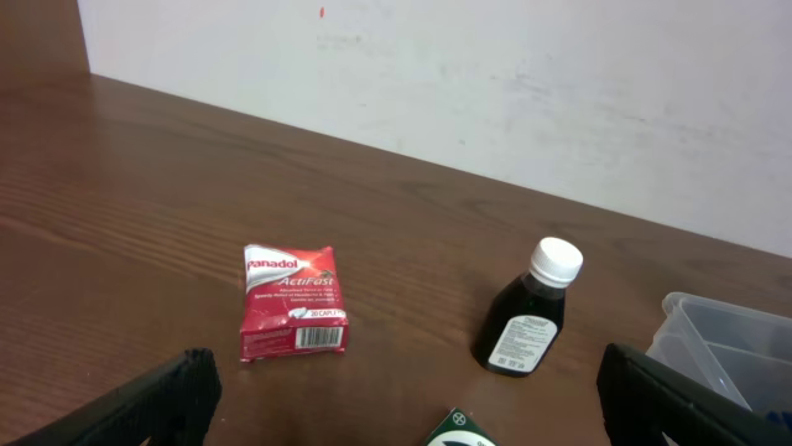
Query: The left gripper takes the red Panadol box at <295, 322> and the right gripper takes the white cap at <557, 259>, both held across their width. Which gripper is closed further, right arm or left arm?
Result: Right arm
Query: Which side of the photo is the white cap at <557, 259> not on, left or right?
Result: Left
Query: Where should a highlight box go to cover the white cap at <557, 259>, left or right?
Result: Right
